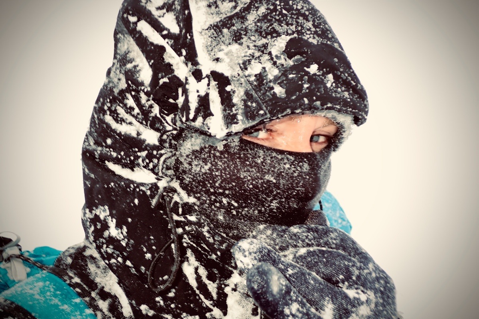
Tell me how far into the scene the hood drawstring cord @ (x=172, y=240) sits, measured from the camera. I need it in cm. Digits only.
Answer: 32.9
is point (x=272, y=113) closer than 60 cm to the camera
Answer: Yes.
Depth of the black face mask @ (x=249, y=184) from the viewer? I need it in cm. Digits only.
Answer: 30.6
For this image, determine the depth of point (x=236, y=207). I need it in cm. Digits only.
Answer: 31.7
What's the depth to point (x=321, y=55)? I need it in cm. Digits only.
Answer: 28.9
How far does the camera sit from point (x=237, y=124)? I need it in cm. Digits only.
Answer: 27.9
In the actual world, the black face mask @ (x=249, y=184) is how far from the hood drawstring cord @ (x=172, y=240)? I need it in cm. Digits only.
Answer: 10.0
